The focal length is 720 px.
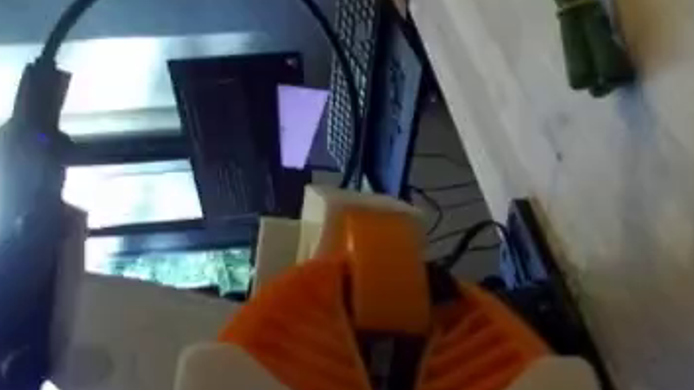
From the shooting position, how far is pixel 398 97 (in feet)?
3.395

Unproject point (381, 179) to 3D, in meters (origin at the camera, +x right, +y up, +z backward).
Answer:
(0.058, 0.026, -1.212)

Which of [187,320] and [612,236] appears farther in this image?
[612,236]

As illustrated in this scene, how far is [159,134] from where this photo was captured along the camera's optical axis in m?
3.584

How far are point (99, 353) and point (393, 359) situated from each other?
0.212 m

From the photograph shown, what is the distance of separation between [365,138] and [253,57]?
65.8 centimetres

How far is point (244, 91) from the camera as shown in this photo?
6.175ft

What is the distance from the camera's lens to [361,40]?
41.77 inches

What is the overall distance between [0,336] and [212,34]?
2671 mm

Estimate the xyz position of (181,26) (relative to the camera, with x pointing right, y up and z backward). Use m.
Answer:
(-0.628, 0.639, -2.817)

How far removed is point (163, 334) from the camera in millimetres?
327

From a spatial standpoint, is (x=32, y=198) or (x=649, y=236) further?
(x=649, y=236)

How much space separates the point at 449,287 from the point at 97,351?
21.4cm

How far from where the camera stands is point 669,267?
321 mm

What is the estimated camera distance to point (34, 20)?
9.786 feet

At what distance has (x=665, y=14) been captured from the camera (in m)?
0.311

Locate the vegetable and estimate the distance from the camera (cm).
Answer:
[581, 0], 35.7 cm

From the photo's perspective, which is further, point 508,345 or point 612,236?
point 612,236
